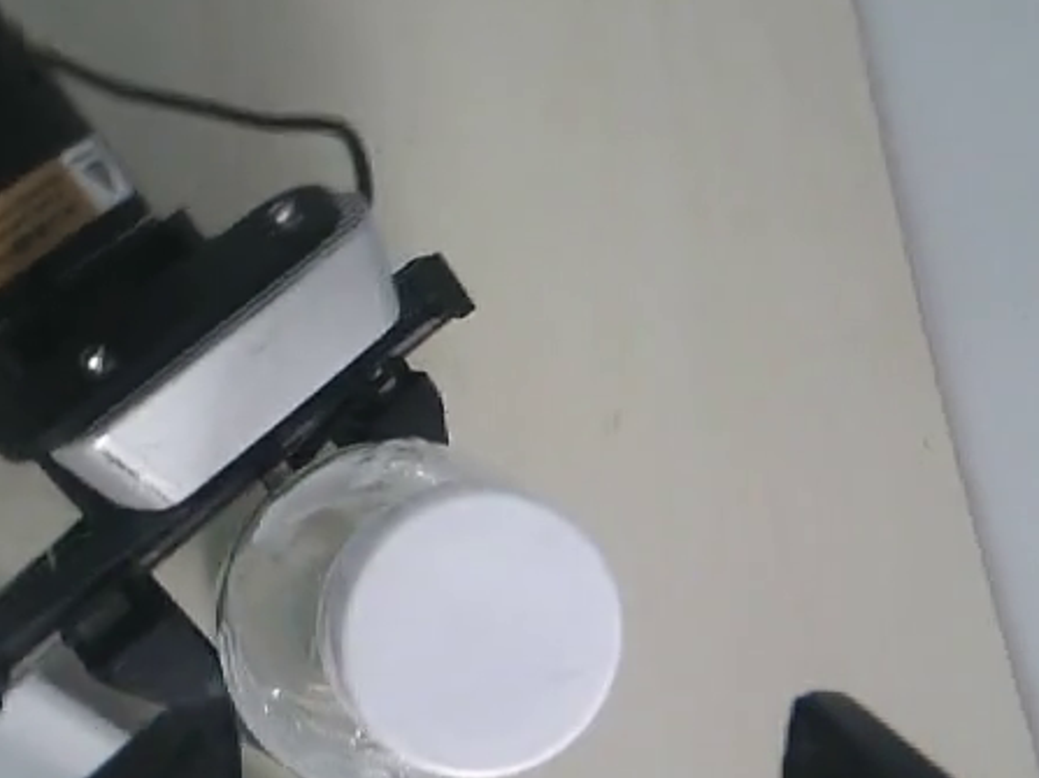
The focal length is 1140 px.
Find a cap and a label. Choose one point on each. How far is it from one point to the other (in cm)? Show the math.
Cap: pixel (468, 609), depth ≈ 15.4 cm
Label: pixel (66, 193), depth ≈ 26.3 cm
Gap across the image ≈ 12.5 cm
Depth gap = 26.3 − 15.4 = 10.9 cm
Total distance = √(gap across the image² + depth gap²) = √(12.5² + 10.9²) = 16.6 cm
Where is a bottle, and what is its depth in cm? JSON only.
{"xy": [421, 623], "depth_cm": 15.3}
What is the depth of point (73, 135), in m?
0.269
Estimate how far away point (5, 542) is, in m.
0.348
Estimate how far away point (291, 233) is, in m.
0.227
